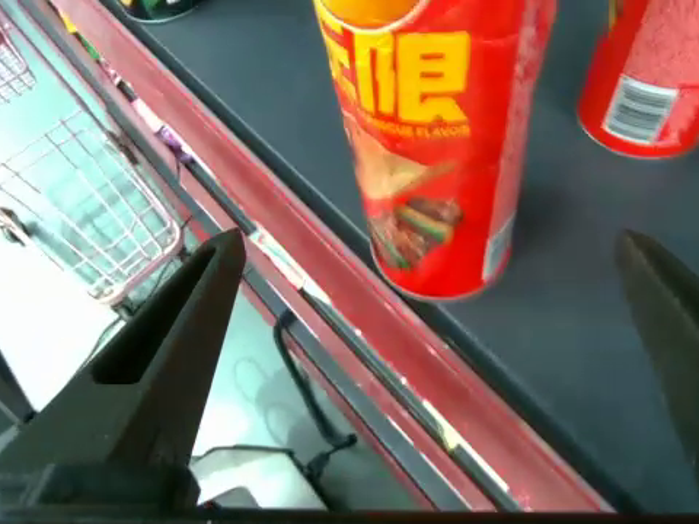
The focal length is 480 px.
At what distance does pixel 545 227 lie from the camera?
22.4cm

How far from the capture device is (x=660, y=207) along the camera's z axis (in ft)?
0.721

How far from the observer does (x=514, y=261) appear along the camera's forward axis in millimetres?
218

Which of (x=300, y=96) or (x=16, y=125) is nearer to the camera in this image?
(x=300, y=96)

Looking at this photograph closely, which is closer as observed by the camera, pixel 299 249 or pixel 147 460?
pixel 147 460

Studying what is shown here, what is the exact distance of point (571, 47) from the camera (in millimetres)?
283

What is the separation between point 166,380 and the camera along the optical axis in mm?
84

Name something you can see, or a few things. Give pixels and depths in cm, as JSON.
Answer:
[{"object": "cart", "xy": [54, 191], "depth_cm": 153.4}]

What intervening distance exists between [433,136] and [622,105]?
14.9 centimetres

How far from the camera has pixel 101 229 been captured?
144.0cm

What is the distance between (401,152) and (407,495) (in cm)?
99.2

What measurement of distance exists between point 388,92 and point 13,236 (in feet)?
5.605

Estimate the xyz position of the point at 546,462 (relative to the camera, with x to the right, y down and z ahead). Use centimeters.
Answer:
(7.5, 7.6, 17.7)

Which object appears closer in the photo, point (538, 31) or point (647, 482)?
point (538, 31)

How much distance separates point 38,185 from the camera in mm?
1553

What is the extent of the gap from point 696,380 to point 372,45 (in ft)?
0.305

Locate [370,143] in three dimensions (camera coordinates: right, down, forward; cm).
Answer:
(0.6, -3.4, 13.7)

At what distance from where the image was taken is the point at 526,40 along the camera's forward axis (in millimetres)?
106
